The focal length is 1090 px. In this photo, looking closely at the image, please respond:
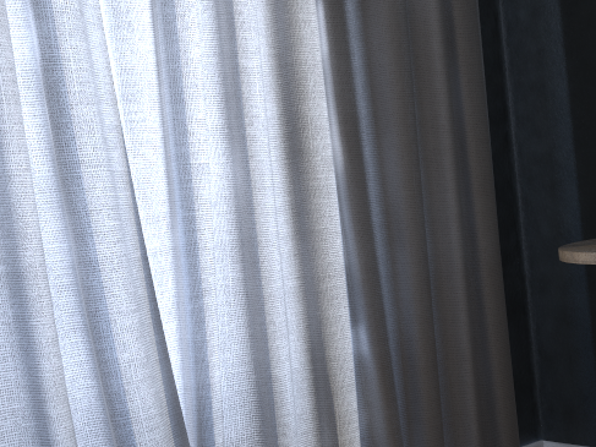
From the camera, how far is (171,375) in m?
1.87

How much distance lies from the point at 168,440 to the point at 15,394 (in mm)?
263

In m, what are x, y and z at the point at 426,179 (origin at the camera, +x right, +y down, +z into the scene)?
(0.27, -0.09, 2.25)

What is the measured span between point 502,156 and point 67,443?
4.52 ft

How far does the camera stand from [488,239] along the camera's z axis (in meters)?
2.30

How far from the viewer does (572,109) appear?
2.51 meters

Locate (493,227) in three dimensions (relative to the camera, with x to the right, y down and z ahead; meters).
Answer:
(0.42, 0.01, 2.32)

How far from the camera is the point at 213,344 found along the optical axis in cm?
189

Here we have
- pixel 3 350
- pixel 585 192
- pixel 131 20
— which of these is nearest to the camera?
pixel 3 350

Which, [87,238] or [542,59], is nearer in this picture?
[87,238]

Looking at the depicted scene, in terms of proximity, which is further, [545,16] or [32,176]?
[545,16]

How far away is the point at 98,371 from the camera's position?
5.76ft

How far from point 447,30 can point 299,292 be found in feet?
2.25

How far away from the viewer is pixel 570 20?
2492 mm

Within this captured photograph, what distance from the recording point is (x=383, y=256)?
7.19ft

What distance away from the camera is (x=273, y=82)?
6.72 feet

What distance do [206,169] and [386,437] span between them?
0.65 m

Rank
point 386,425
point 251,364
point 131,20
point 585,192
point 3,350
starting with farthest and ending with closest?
point 585,192 > point 386,425 > point 251,364 > point 131,20 > point 3,350

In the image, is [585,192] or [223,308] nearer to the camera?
[223,308]

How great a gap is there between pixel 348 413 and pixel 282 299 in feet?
0.86

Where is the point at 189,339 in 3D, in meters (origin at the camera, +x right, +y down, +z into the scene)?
(-0.18, 0.20, 1.88)

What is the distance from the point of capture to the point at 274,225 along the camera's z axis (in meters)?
1.99

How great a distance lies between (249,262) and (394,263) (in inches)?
14.4
